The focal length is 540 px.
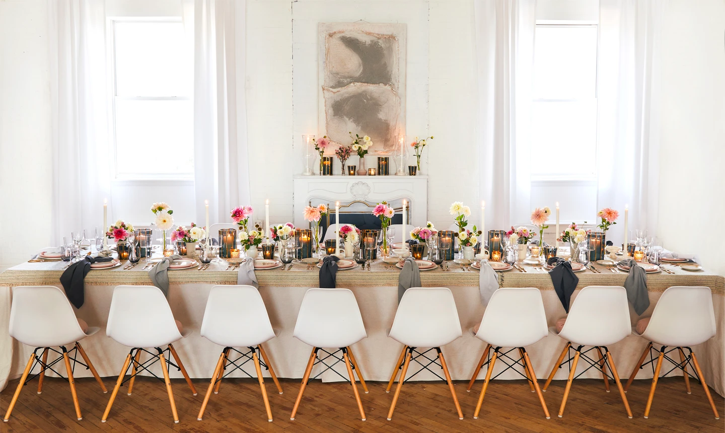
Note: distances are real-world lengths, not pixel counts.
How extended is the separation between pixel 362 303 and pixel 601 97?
4.42 metres

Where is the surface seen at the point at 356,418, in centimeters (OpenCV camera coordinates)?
(-3, 119, 320)

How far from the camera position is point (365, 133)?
6.39 m

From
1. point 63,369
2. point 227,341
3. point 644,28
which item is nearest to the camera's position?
point 227,341

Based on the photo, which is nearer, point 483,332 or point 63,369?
point 483,332

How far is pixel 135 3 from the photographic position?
6.27 meters

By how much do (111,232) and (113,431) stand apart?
153cm

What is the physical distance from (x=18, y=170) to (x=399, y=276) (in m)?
5.04

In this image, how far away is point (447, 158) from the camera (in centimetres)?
644

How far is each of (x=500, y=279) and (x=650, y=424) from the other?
1.16m

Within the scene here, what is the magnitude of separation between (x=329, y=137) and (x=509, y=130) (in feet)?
6.89

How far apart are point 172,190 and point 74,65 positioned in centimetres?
173

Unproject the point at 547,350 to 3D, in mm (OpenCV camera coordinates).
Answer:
(1229, 891, 3598)

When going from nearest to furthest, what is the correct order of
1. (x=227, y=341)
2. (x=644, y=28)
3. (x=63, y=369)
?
(x=227, y=341) < (x=63, y=369) < (x=644, y=28)

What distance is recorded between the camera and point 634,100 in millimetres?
6156

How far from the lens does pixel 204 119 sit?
243 inches

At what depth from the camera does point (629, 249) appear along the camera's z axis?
4.09 meters

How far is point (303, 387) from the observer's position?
3.18 metres

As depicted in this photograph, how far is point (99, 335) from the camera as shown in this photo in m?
3.59

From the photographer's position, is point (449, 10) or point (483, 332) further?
point (449, 10)

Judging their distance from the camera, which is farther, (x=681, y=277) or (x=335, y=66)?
(x=335, y=66)

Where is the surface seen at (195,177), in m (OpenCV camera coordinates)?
(-1.92, -0.45, 6.21)

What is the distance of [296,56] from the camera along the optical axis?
6.30m
